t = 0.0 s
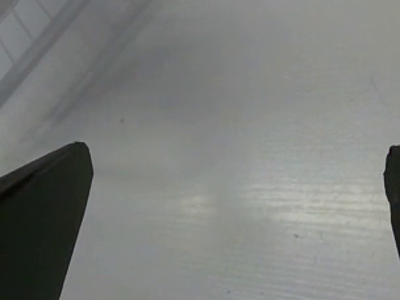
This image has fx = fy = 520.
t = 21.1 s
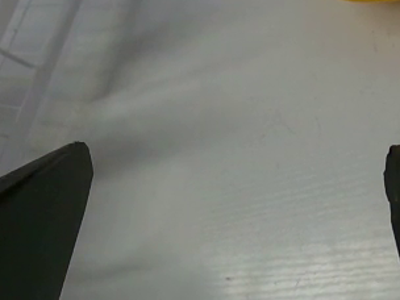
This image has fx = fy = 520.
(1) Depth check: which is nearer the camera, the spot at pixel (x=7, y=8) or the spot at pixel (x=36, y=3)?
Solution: the spot at pixel (x=7, y=8)
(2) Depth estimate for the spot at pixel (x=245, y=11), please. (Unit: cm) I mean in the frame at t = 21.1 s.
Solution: 40.9 centimetres
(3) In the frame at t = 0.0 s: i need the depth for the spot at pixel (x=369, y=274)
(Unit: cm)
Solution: 30.7 centimetres
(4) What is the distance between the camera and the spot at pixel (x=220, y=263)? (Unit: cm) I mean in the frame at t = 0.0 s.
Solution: 36.2 centimetres
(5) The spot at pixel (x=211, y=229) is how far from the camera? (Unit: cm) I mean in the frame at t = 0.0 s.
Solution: 37.3 centimetres
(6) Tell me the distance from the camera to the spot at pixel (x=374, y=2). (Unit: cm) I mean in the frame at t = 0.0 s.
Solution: 34.8 centimetres
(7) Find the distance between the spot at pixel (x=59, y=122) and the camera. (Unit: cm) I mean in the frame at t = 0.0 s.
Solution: 48.9 centimetres
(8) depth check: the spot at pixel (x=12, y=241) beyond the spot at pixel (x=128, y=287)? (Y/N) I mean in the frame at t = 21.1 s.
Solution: N
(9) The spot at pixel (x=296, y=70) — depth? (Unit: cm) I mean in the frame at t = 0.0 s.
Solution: 36.8 centimetres
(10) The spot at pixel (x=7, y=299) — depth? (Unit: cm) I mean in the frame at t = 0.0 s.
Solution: 11.0 centimetres
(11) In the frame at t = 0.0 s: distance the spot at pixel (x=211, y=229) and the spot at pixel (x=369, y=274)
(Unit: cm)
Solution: 11.4 centimetres
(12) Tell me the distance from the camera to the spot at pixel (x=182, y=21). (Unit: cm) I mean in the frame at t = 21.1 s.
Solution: 45.0 centimetres
